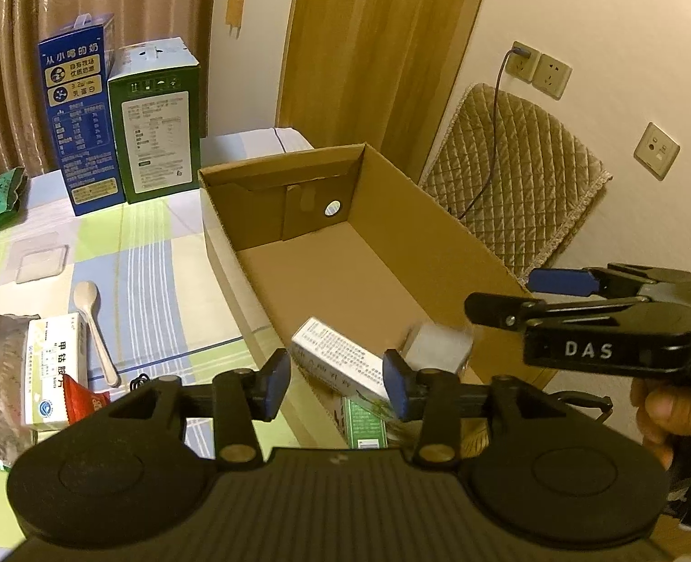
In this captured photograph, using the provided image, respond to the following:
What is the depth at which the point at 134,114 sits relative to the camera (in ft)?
1.12

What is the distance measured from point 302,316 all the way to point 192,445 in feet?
0.60

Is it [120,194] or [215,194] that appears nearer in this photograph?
[215,194]

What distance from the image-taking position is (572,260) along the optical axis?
0.68 meters

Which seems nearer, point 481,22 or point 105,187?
point 105,187

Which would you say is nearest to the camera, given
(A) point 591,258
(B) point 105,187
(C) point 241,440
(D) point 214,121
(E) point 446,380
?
(C) point 241,440

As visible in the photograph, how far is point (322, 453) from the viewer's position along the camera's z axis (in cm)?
6.2

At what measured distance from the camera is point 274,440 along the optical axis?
0.28 metres

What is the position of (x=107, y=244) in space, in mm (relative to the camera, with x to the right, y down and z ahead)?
(-323, -48, 376)

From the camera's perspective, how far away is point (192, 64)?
0.34 m

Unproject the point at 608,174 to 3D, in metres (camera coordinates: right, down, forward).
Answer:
(0.526, -0.208, 0.502)

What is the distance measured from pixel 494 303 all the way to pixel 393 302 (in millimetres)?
235

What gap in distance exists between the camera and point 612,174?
20.67 inches

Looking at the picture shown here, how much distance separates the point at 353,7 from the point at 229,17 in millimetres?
442

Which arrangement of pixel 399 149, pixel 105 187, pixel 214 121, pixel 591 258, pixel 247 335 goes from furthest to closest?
pixel 214 121, pixel 399 149, pixel 591 258, pixel 105 187, pixel 247 335

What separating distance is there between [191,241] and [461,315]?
0.35 m

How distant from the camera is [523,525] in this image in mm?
38

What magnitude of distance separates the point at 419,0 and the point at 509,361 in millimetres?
750

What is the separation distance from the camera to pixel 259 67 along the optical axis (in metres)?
0.66

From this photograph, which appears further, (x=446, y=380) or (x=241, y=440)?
(x=446, y=380)

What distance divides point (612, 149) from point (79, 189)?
0.97m

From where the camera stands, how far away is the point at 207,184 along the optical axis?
31.7 centimetres

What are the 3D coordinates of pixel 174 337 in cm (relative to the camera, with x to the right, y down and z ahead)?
(-18.0, 6.0, 32.3)
